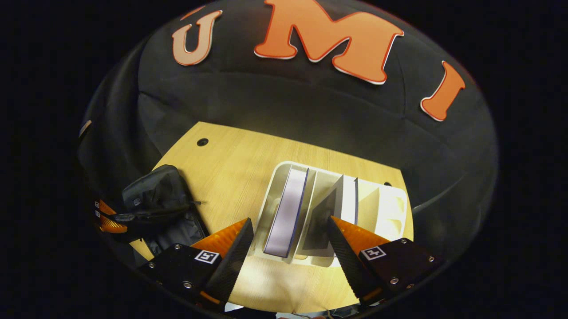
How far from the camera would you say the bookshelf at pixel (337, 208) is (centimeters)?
20.8
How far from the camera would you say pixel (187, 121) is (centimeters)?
67.7
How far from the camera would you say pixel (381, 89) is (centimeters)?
30.0
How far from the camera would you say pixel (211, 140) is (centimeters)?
59.2
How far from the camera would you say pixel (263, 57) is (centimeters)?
31.0
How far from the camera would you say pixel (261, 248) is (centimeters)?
31.8
